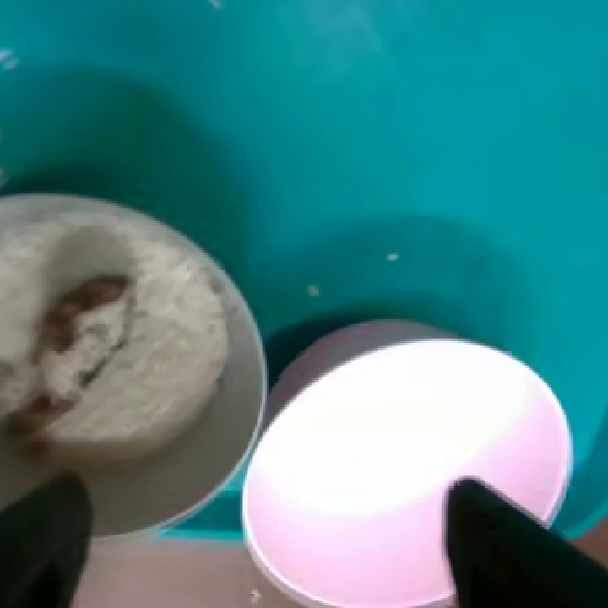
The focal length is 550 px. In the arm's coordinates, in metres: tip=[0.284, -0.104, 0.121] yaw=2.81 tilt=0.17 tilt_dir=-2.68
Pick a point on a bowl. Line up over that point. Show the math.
Bowl: pixel (58, 365)
Where the gripper would land: (232, 308)
Error right in the picture ≈ -0.060 m
Error up in the picture ≈ -0.017 m
Picture right, in the arm's axes = (cos(yaw), sin(yaw)) = (cos(2.81), sin(2.81)) = (-0.946, 0.326)
Picture up, in the arm's axes = (-sin(yaw), cos(yaw)) = (-0.326, -0.946)
Move = error right * picture right + error up * picture up = -0.060 * (-0.946, 0.326) + (-0.017) * (-0.326, -0.946) = (0.062, -0.003) m
Target = tip + move = (0.284, -0.104) + (0.062, -0.003) = (0.346, -0.107) m
Length of the move = sqrt(0.062^2 + (-0.003)^2) = 0.062 m
Lined up already (within 0.02 m)? 0.062 >= 0.02, so no
